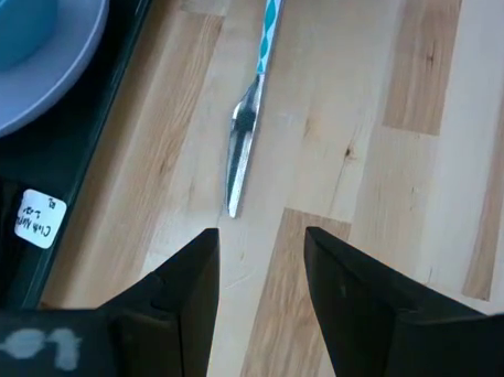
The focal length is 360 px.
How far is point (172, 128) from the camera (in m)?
0.290
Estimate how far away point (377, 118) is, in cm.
26.3
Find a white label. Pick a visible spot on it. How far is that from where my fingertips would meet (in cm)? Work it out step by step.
Where the fingertips would meet: pixel (266, 244), depth ~ 11.0 cm
White label: pixel (40, 218), depth ~ 26.9 cm
Ahead = object depth - fingertip depth = 26.9 - 11.0 = 15.9 cm
Right of the fingertips ~ -15.6 cm
Down from the fingertips ~ 0.9 cm
Total distance = sqrt(ahead**2 + right**2 + down**2) = sqrt(15.9**2 + (-15.6)**2 + 0.9**2) = 22.3 cm
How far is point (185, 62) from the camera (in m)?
0.304
